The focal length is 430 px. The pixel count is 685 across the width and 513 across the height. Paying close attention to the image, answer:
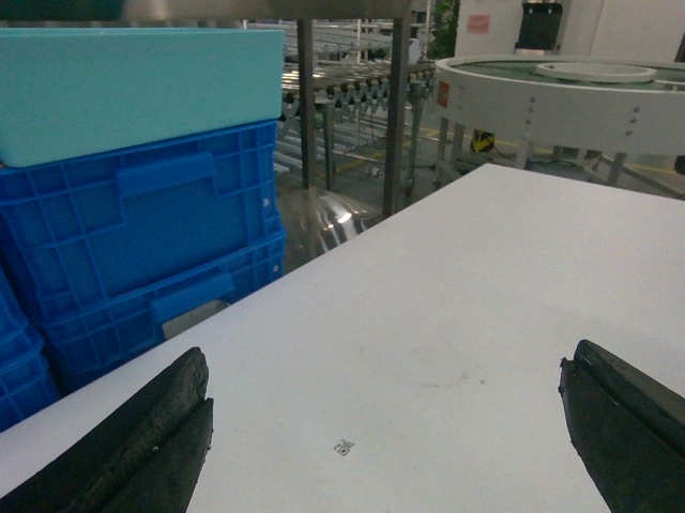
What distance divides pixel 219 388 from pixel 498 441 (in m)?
0.268

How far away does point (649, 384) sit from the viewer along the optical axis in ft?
0.279

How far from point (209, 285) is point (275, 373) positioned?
0.548ft

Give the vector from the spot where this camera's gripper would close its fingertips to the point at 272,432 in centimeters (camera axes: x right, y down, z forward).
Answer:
(-8.0, 12.6, 28.6)

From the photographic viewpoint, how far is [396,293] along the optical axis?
587 mm

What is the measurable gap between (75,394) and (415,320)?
0.373 meters

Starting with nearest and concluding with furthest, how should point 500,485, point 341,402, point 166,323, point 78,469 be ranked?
1. point 78,469
2. point 500,485
3. point 341,402
4. point 166,323

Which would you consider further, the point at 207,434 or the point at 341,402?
the point at 341,402

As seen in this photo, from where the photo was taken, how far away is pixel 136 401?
8.3cm

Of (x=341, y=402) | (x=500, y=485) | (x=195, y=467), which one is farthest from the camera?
(x=341, y=402)

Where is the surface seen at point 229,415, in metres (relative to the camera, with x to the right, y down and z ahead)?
(-0.114, 0.139, 0.404)

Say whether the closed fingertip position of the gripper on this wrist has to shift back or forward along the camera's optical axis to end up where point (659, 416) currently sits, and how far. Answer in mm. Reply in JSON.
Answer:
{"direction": "back", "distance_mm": 24}

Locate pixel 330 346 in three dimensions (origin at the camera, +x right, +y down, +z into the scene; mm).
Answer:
(-24, 90, 489)

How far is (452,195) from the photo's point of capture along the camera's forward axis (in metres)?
0.902

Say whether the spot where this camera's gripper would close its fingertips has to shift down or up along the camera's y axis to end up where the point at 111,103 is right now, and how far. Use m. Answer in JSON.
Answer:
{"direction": "up", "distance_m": 0.177}

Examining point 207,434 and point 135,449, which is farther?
point 207,434

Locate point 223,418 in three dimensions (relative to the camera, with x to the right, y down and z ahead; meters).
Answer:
(-0.119, 0.140, 0.400)

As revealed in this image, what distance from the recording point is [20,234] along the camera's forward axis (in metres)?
0.399

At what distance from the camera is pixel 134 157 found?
44.0 centimetres

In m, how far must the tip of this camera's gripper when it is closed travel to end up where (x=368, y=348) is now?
0.393

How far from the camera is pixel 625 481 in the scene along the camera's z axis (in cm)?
8.1

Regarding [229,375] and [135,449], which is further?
[229,375]

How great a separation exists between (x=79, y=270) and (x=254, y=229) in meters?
0.216

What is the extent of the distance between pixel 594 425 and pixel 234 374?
16.02 inches

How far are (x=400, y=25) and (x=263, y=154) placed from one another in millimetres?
818

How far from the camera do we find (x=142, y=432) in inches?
3.08

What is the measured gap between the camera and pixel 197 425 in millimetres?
95
